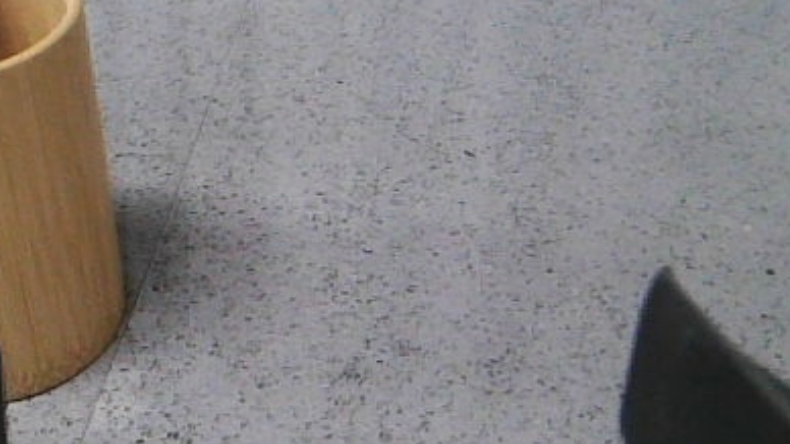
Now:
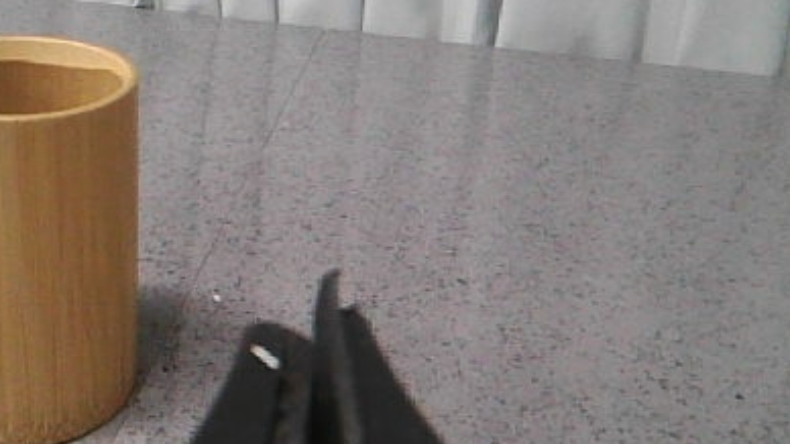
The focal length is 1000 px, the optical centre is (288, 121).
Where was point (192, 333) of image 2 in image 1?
[182, 241]
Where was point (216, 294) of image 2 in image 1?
[206, 191]
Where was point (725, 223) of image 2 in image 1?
[755, 54]
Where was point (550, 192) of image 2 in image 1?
[563, 31]
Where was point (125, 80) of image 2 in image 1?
[68, 2]
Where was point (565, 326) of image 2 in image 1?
[581, 201]
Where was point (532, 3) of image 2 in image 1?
out of view
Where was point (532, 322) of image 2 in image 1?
[546, 198]
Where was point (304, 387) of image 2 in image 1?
on the gripper
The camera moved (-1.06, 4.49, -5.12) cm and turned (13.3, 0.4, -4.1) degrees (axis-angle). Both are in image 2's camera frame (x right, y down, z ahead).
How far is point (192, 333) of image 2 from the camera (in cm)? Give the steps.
Match in image 1: (182, 241)
Lens distortion: small
Without the rotation = (182, 241) rotated by (-13.3, -0.4, 4.1) degrees = (151, 479)
Parallax in y = 479 − 333 = 146 px
Pixels from centre = 479 − 121 = 358 px
Depth = (focal length × move down − pixels from centre × move ahead) / parallax = (1000 × 4.49 − 358 × (-5.12)) / 146 = (4490 − (-1832.96)) / 146 = 6322.96 / 146 = 43.3 cm
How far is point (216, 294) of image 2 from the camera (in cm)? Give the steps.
Match in image 1: (206, 191)
Lens distortion: small
Without the rotation = (206, 191) rotated by (-13.3, -0.4, 4.1) degrees = (182, 426)
Parallax in y = 426 − 294 = 132 px
Pixels from centre = 426 − 121 = 305 px
Depth = (focal length × move down − pixels from centre × move ahead) / parallax = (1000 × 4.49 − 305 × (-5.12)) / 132 = (4490 − (-1561.6)) / 132 = 6051.6 / 132 = 45.8 cm
